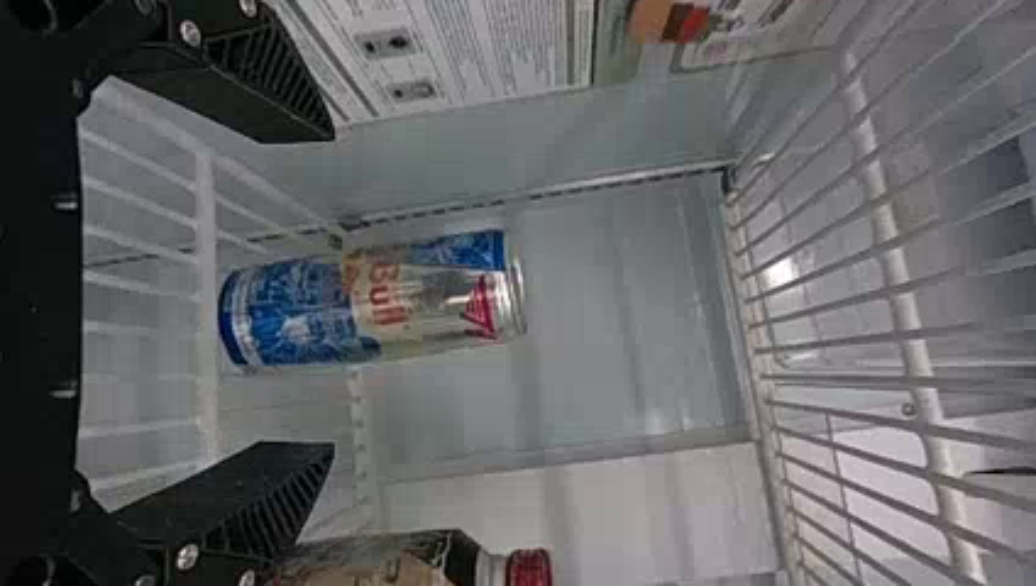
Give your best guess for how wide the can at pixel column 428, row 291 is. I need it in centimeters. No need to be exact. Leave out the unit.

5

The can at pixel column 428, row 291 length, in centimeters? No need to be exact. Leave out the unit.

13

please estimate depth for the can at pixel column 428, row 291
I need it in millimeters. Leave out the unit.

224

